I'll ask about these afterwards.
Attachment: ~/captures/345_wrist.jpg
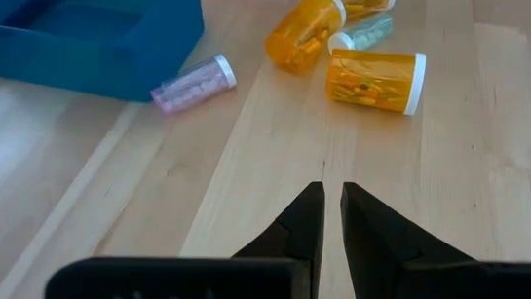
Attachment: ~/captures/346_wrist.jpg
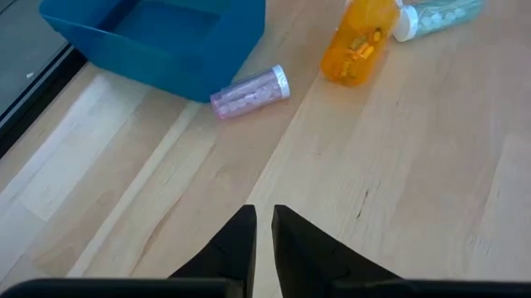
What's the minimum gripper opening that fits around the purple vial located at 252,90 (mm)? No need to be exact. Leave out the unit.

24

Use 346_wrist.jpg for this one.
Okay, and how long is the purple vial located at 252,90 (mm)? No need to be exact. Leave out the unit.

62

